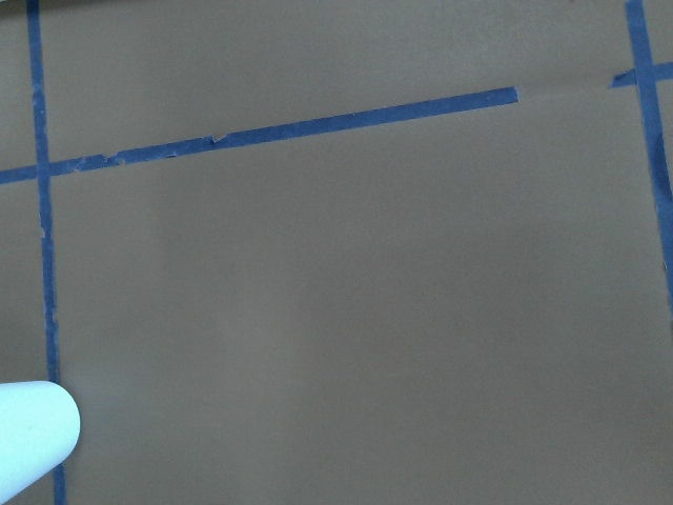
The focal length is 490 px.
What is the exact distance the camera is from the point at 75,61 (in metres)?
0.345

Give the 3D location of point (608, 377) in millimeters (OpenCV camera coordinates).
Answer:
(154, 72, 277)

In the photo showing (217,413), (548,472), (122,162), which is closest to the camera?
(548,472)

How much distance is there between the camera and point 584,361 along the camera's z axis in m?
0.280

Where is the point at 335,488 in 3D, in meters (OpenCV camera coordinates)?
(-0.001, 0.146, 0.298)

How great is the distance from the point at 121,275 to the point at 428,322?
0.206 meters

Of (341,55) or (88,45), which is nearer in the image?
(341,55)

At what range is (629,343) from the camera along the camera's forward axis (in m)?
0.276

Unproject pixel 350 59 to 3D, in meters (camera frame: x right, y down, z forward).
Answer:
(0.008, -0.123, 0.312)

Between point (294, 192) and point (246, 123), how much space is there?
0.187ft

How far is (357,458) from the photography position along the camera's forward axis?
0.976 ft

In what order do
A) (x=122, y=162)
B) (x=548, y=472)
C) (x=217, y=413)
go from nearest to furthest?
1. (x=548, y=472)
2. (x=217, y=413)
3. (x=122, y=162)

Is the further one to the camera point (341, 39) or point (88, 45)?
point (88, 45)

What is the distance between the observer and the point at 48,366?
1.096 feet

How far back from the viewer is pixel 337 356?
0.993ft

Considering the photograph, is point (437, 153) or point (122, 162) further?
point (122, 162)

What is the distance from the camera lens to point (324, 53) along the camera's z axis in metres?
0.315

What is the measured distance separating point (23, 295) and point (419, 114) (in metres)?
0.297

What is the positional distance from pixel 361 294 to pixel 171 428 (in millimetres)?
153

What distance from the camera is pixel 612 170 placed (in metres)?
0.283

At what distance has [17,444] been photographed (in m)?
0.265

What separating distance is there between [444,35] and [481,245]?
0.133 metres

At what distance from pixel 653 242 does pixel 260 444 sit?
26.4 centimetres
